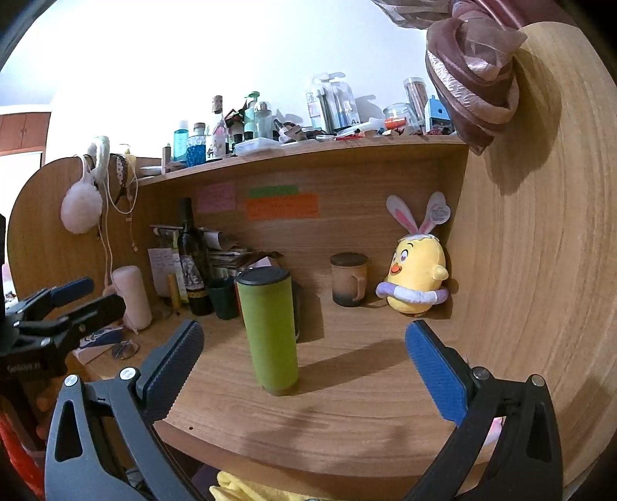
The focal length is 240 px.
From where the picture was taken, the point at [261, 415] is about 0.264 meters away.
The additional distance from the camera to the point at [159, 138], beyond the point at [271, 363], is 0.410 meters.
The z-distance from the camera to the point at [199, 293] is 0.548 meters.
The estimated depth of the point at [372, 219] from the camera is 0.588 meters.
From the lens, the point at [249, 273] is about 0.288 meters away.
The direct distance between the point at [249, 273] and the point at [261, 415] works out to 0.196 meters.
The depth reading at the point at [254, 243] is 0.689 meters.
